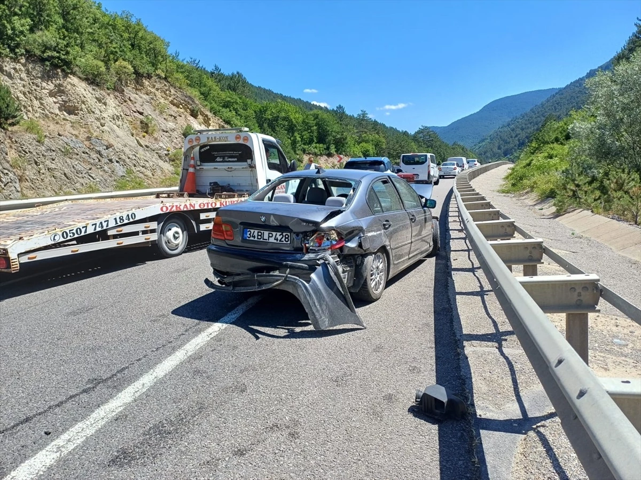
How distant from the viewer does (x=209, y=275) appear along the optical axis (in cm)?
718

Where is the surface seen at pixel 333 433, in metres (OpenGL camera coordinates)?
(0.08, -1.22, -2.93)

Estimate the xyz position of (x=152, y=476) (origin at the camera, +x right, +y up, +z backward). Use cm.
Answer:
(-93, -131, -256)

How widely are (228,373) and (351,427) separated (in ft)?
4.10

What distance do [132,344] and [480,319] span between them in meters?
3.57

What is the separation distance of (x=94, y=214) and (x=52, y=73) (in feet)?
57.9

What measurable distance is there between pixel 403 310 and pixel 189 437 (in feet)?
9.98

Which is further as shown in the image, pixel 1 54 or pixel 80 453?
pixel 1 54

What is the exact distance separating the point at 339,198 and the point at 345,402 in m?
2.72

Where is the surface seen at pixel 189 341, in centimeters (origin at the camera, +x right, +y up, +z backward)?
(-126, -98, -449)

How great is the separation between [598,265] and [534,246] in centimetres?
318

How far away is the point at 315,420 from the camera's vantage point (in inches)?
121

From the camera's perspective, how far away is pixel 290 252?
16.3 ft

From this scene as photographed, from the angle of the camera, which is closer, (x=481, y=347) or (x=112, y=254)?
(x=481, y=347)

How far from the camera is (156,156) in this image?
24469 mm

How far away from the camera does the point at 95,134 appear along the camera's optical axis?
21.4 metres

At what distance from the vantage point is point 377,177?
6.26 m

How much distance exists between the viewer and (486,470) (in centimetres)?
254

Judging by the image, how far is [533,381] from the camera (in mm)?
3551

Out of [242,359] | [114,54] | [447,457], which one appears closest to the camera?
[447,457]

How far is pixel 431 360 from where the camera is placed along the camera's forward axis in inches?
156

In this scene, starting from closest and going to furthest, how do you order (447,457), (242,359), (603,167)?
(447,457), (242,359), (603,167)

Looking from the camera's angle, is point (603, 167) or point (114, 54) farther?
point (114, 54)
